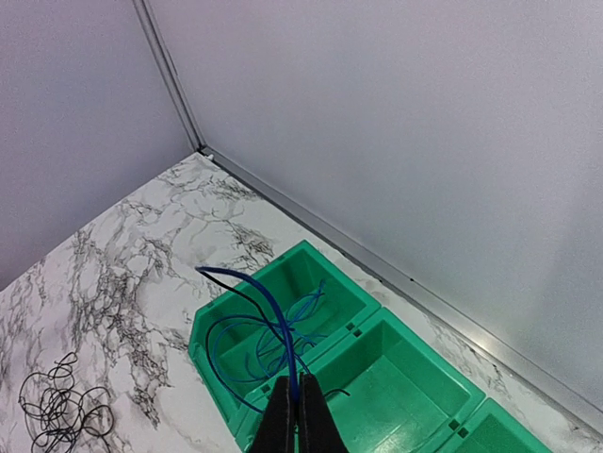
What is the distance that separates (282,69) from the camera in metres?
0.354

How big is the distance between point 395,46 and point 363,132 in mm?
104

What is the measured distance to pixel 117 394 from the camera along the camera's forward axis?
1.113 feet

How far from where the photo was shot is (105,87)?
618 millimetres

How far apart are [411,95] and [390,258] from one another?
22.4 cm

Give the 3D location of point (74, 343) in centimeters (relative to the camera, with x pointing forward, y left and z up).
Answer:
(41.2, 34.7, -18.8)

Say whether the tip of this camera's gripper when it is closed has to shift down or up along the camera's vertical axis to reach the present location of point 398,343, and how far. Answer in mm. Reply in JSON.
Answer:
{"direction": "down", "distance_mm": 53}

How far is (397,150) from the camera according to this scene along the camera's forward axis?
0.939ft

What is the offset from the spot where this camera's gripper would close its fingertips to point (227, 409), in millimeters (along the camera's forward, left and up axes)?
(178, 64, -124)

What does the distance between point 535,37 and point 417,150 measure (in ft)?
0.478

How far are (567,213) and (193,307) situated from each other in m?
0.429

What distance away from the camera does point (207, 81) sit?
558mm

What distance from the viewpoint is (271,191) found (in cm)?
58.1

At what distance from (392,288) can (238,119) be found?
0.378m

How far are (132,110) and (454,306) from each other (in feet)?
2.514

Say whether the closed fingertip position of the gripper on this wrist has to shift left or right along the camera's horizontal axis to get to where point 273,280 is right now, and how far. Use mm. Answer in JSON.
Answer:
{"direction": "left", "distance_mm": 22}

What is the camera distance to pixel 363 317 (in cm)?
26.9

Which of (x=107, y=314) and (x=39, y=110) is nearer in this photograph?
(x=107, y=314)

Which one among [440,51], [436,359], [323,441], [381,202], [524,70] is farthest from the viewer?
[381,202]

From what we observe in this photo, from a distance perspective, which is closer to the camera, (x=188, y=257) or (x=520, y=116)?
(x=520, y=116)

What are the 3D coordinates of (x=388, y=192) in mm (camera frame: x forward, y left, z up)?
(333, -100, 34)

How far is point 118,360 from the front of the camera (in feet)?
1.236

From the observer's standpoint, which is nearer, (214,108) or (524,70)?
(524,70)

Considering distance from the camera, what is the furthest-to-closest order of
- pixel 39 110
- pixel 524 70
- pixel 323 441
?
pixel 39 110, pixel 524 70, pixel 323 441

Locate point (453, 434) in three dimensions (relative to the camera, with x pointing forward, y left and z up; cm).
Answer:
(17.8, -11.4, -14.9)

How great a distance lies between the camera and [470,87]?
18.7cm

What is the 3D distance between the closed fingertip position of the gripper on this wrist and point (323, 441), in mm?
34
